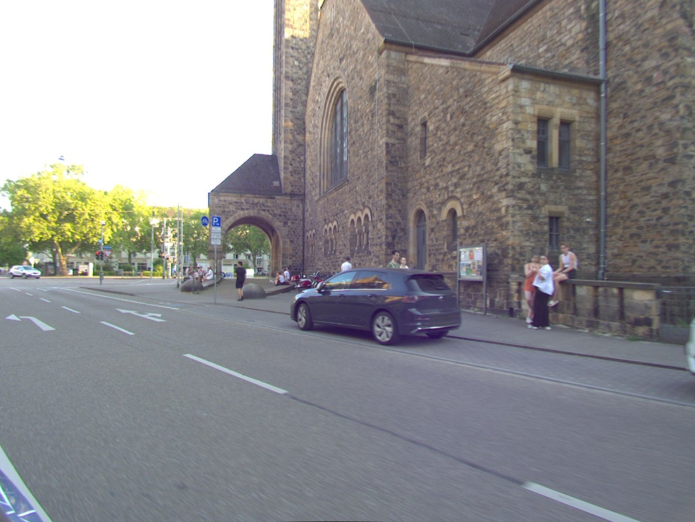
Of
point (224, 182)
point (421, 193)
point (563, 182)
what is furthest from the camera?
point (224, 182)

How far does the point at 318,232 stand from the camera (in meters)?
29.2

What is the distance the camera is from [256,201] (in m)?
32.5

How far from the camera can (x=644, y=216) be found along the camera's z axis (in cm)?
1192

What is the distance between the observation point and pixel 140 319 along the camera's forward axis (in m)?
12.8

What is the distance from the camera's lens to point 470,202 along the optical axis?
14178 millimetres

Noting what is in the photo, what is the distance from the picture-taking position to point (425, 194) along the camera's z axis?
17.0 metres

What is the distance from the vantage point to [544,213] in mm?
12589

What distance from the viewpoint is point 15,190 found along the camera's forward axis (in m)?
72.1

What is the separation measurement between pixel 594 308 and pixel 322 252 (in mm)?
19767

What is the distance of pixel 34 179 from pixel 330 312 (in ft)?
269

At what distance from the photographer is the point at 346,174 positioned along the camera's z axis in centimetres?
2527

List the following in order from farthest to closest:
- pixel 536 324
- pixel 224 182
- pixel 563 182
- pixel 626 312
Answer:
pixel 224 182 → pixel 563 182 → pixel 536 324 → pixel 626 312

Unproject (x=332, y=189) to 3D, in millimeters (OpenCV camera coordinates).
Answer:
(-942, -4298, 26704)

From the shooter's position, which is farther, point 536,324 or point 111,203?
point 111,203

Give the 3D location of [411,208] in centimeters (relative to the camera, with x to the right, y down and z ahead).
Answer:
(266, -213, 1822)

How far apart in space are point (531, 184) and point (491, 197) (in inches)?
44.2

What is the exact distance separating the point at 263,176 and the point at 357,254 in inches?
631

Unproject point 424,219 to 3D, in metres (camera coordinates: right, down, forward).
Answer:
(3.14, -1.67, 17.86)

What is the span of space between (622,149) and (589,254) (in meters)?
3.01

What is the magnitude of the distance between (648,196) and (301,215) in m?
24.6

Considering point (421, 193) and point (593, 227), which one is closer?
point (593, 227)

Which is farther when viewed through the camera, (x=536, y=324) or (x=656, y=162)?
(x=656, y=162)
